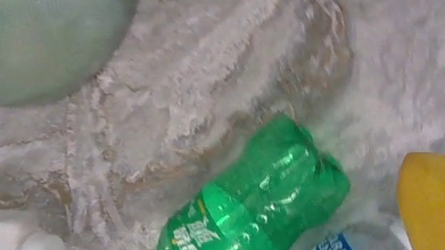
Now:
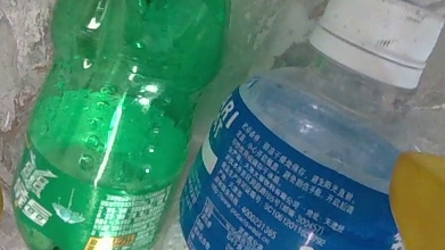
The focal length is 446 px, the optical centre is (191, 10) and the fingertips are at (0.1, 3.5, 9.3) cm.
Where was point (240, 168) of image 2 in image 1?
out of view
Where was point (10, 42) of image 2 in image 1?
[164, 126]
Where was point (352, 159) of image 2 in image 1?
out of view
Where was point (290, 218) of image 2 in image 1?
out of view
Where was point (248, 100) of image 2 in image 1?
[352, 246]
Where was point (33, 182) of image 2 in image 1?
[199, 235]
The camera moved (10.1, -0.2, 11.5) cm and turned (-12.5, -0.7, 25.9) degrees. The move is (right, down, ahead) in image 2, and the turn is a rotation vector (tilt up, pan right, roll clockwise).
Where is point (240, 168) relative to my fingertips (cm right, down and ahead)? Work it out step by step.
Match in image 1: out of view, so can't triangulate
Depth by eye ~ 11.4 cm
Right of the camera = (x - centre x) * depth / focal length = (240 - 191) * 11.4 / 446 = 1.3 cm
Down from the camera = (y - centre y) * depth / focal length = (168 - 10) * 11.4 / 446 = 4.0 cm
Offset = (right, down, depth) - fingertips = (1.3, 4.0, 11.4) - (0.1, 3.5, 9.3) = (1.2, 0.5, 2.1) cm
If I closed now, would that point be between the fingertips? no
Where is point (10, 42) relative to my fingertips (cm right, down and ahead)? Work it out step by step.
Match in image 1: (164, 126)
Lens distortion: small
With the camera's turn undone = (164, 126) rotated by (12.5, 0.7, -25.9) degrees = (200, 28)
Disparity in x = 200 - 10 = 190 px
Pixels from centre = 200 - 191 = 9 px
Depth = (focal length * move right - pixels from centre * move ahead) / disparity = (446 * 10.1 - 9 * 11.5) / 190 = (4504.6 - 103.5) / 190 = 4401.1 / 190 = 23.2 cm
Right of the camera = (x - centre x) * depth / focal length = (10 - 191) * 23.2 / 446 = -9.4 cm
Down from the camera = (y - centre y) * depth / focal length = (42 - 10) * 23.2 / 446 = 1.7 cm
Offset = (right, down, depth) - fingertips = (-9.4, 1.7, 23.2) - (0.1, 3.5, 9.3) = (-9.5, -1.8, 13.9) cm
If I closed now, would that point be between the fingertips? no
